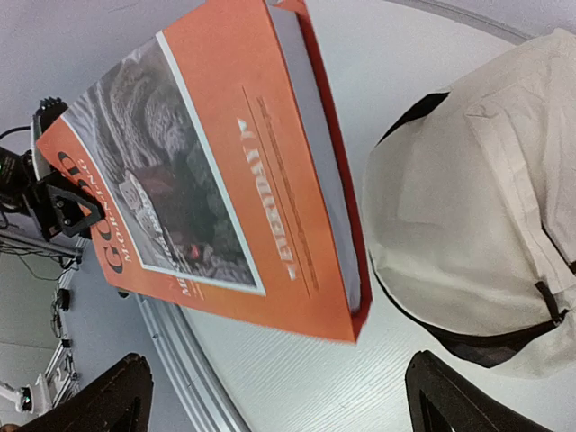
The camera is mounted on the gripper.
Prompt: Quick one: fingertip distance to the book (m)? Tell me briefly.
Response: Distance from the fingertips to the book: 0.100 m.

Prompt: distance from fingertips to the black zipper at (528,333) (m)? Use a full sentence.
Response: The distance separating the black zipper at (528,333) from the fingertips is 0.275 m.

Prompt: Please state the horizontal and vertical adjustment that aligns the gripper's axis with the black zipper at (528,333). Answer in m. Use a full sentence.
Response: The alignment correction needed for the black zipper at (528,333) in the tool frame is 0.237 m to the right and 0.111 m down.

